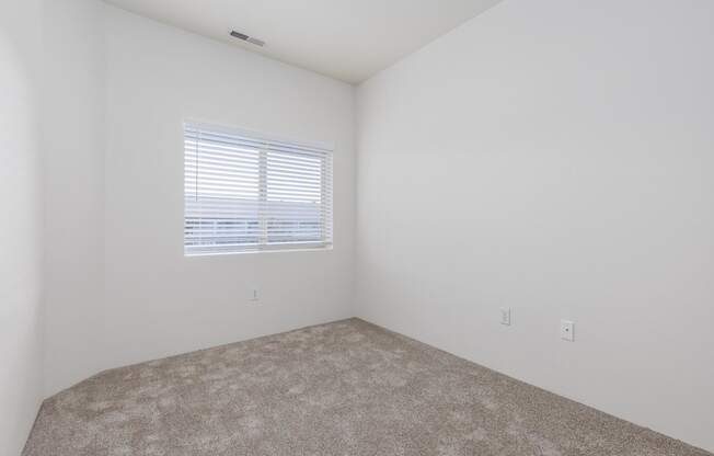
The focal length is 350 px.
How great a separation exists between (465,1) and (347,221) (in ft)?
7.04

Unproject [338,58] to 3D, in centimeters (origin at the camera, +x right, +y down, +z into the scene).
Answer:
(-16, -152, 310)

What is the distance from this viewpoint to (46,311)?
202 cm

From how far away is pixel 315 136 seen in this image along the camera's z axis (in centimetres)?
340

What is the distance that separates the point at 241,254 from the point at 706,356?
9.71 ft

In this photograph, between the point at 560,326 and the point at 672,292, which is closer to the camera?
the point at 672,292

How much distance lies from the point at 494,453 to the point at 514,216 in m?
1.39

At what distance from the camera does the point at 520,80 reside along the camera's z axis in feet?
7.38

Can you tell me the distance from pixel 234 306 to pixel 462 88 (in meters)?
2.55

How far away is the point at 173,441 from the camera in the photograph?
1628 millimetres

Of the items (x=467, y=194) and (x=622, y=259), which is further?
(x=467, y=194)

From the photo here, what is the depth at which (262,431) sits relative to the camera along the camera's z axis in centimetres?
171

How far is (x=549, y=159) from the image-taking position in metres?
2.11

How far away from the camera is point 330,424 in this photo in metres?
1.77

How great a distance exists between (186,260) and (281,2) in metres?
1.99

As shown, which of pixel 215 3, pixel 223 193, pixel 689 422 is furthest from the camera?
pixel 223 193

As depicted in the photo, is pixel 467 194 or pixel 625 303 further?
pixel 467 194

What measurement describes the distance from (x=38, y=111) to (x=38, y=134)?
127 mm

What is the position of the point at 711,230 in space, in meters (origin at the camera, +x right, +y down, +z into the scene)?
(1.58, 0.01, 1.54)

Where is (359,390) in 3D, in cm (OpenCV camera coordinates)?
(2, 100, 213)

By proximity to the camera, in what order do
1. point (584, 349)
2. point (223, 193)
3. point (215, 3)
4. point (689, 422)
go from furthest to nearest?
point (223, 193), point (215, 3), point (584, 349), point (689, 422)

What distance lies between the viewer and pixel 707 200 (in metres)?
1.54

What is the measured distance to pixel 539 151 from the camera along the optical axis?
7.09 feet
